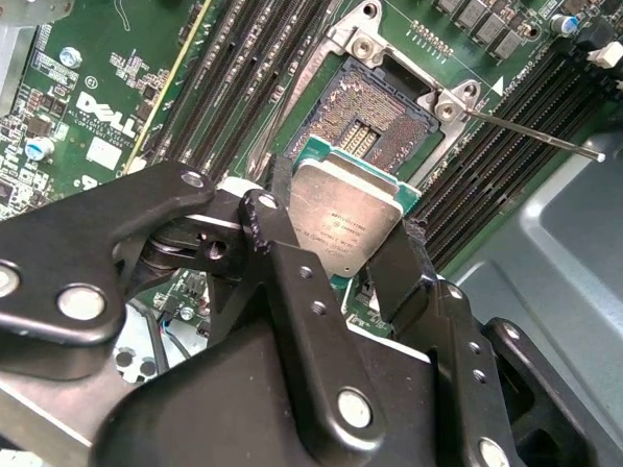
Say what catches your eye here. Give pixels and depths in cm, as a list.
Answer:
- thin locking lever (532,133): 14.3 cm
- cpu (344,225): 14.9 cm

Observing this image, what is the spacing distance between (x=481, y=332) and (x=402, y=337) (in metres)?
0.022

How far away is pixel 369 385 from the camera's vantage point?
0.223ft

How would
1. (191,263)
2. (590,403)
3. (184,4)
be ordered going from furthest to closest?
(184,4), (590,403), (191,263)

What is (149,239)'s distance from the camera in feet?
0.323

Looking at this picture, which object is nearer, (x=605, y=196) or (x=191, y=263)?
(x=191, y=263)

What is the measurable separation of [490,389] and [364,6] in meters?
0.147

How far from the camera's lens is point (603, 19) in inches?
6.50

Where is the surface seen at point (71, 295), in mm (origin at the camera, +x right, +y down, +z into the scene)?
(-36, 9, 61)

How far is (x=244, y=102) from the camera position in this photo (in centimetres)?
17.8

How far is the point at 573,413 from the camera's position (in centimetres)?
9.2

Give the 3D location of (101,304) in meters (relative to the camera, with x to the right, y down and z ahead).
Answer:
(-0.032, 0.011, 0.062)

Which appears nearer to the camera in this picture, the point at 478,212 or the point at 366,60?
the point at 366,60

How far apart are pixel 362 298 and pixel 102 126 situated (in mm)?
153

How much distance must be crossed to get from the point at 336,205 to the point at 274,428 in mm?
93

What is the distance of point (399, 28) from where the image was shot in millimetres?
167

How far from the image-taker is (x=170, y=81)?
17.3 cm

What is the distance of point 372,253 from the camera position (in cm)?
15.7
